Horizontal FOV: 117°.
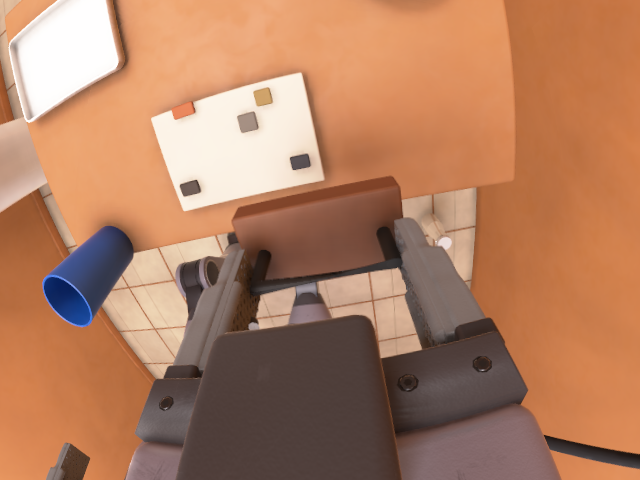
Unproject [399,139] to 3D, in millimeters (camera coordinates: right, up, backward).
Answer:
(81, 103, -303)

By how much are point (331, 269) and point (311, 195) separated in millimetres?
43

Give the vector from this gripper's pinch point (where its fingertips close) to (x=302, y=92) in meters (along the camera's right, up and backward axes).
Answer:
(-0.018, 0.145, -0.109)

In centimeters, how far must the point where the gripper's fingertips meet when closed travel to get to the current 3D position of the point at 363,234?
2.5

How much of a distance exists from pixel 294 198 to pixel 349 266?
4.9 cm

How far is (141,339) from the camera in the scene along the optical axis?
1.601 m

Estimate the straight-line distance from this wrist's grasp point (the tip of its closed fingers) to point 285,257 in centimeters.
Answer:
2.5

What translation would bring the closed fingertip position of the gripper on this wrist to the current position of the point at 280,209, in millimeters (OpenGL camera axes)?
(-22, 24, 0)

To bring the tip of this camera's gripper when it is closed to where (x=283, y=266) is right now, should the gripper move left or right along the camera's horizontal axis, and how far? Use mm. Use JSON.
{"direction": "left", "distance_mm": 22}

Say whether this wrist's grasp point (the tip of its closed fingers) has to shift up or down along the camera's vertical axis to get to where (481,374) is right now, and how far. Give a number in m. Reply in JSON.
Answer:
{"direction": "down", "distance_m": 0.021}

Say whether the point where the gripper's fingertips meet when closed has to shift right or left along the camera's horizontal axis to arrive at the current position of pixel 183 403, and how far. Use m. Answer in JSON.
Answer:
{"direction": "left", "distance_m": 0.037}

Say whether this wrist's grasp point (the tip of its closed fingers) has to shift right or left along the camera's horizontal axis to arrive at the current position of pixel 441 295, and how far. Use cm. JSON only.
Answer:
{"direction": "right", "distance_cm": 3.8}

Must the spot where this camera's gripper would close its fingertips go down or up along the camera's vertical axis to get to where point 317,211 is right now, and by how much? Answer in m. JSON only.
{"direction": "up", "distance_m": 0.023}

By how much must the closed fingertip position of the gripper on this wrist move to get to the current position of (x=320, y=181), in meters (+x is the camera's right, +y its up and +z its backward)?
(-0.001, 0.070, -0.167)

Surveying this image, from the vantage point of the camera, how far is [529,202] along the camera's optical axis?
0.794m

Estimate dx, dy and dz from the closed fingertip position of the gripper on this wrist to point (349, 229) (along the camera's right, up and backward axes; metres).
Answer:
(0.014, 0.014, -0.006)

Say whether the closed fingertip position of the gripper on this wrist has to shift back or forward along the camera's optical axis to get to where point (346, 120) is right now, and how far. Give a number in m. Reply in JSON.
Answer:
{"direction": "forward", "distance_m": 0.135}

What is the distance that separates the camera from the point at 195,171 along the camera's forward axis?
302 millimetres

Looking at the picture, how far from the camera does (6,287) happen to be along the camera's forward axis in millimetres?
855

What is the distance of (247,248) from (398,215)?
0.083 meters
